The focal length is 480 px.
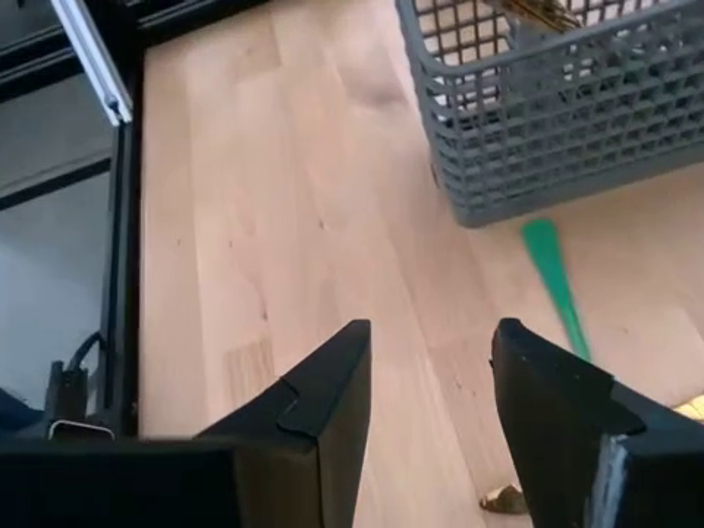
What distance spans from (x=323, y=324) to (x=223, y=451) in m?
0.27

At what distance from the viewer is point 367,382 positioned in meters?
0.09

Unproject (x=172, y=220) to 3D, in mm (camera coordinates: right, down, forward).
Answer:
(-141, -34, 388)

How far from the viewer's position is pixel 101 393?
1.068 feet

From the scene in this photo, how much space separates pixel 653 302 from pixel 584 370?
22.2 centimetres

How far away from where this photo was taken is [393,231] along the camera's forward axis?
324 millimetres

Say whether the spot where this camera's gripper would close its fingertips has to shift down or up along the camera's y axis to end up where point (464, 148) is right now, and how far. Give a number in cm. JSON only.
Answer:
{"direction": "up", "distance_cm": 8.1}

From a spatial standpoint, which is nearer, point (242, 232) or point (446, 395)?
point (446, 395)

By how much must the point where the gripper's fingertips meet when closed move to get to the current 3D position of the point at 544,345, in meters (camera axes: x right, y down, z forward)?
(0.016, -0.003, -0.023)

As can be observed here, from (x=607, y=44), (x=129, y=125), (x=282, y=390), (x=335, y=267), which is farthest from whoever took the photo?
(x=129, y=125)

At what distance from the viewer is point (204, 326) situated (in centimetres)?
33.3

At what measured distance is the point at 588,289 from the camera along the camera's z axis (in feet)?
0.88

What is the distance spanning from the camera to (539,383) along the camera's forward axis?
7.8 cm

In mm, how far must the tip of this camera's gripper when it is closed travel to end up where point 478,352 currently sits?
173

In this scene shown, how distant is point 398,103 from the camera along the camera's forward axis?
379 mm

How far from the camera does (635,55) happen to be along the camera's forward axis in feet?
0.72

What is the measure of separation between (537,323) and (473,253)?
6.0 centimetres

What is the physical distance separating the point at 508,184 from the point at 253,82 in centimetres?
27.0

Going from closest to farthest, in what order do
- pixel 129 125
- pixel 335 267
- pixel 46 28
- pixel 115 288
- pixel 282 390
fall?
pixel 282 390 < pixel 335 267 < pixel 115 288 < pixel 129 125 < pixel 46 28

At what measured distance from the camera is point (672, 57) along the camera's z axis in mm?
221

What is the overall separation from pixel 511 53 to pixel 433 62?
0.04 m

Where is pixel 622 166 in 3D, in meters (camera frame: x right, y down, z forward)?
(0.174, -0.063, 0.291)

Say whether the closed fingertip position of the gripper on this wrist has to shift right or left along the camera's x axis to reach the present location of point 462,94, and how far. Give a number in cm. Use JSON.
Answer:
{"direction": "right", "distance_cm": 3.4}

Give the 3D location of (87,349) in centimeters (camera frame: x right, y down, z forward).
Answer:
(-17.4, 5.7, 32.7)

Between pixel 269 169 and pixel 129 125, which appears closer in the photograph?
pixel 269 169

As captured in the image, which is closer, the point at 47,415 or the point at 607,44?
the point at 607,44

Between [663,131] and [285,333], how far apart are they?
262 millimetres
